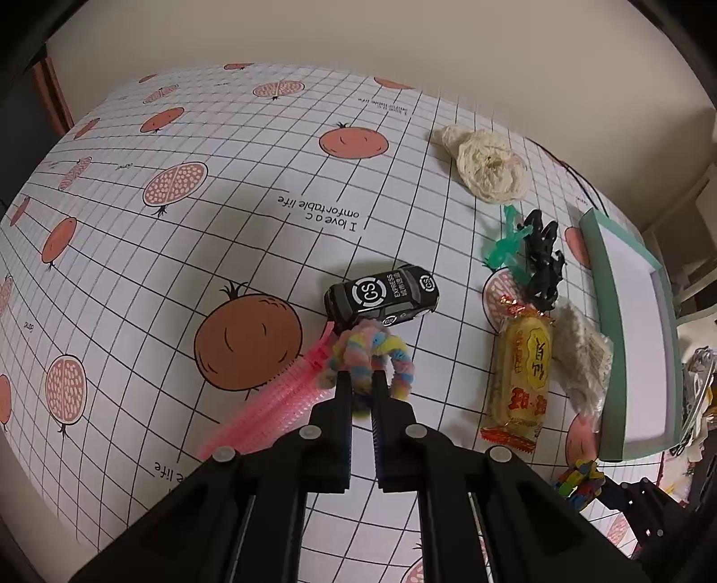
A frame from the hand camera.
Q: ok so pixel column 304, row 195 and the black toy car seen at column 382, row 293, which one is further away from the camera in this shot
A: Pixel column 304, row 195.
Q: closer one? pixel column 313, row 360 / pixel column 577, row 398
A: Pixel column 313, row 360.
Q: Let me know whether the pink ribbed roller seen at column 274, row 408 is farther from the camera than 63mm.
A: Yes.
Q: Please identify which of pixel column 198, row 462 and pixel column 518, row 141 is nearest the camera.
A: Pixel column 198, row 462.
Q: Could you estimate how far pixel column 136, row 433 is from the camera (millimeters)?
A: 125mm.
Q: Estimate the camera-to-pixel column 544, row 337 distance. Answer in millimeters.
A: 160mm.
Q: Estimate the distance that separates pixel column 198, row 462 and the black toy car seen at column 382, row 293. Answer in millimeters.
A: 153mm.
